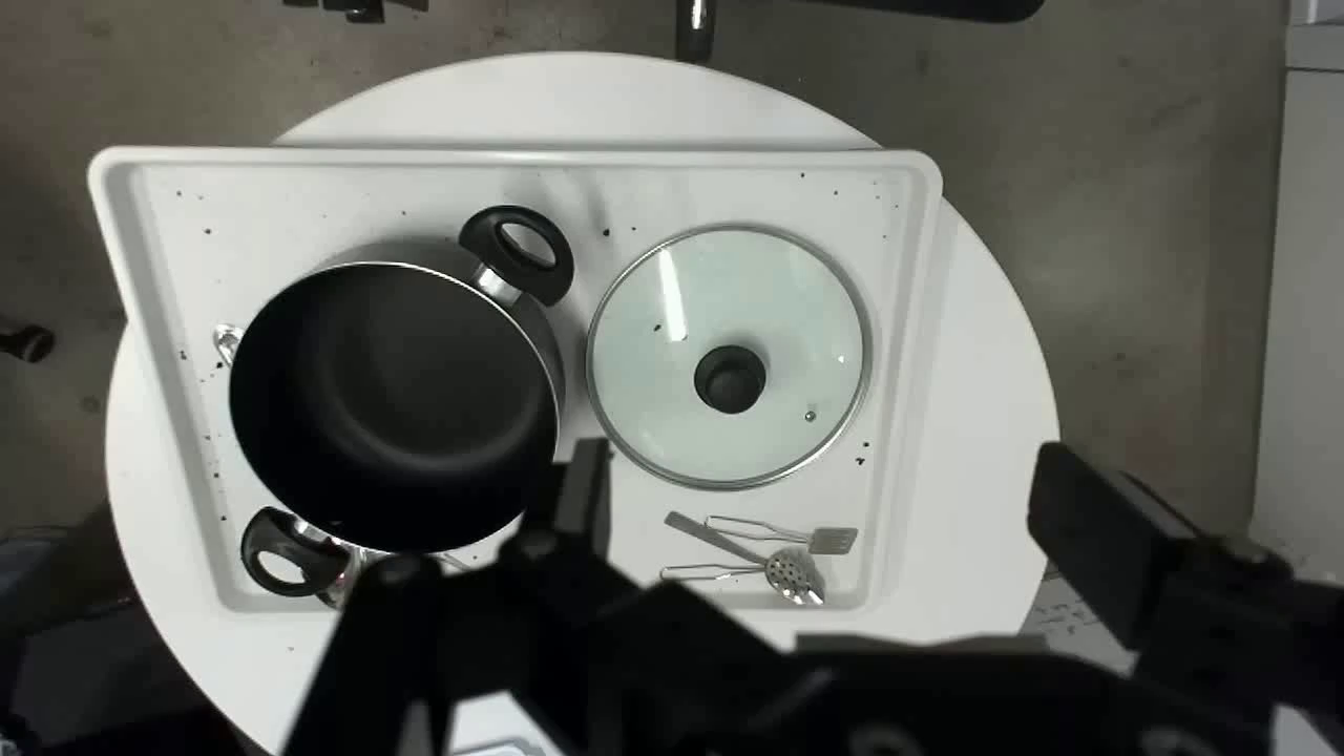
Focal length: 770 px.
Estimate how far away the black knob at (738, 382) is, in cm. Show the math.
Real size ≈ 5.9 cm
Endpoints: (699, 363), (760, 393)
Size in pixels = √((760 − 699)² + (393 − 363)²) = 68 px
Depth = focal length × real size / size in pixels = 770 × 5.9 / 68 = 66.8 cm
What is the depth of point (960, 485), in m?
0.72
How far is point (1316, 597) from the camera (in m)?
0.11
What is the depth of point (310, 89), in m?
1.35
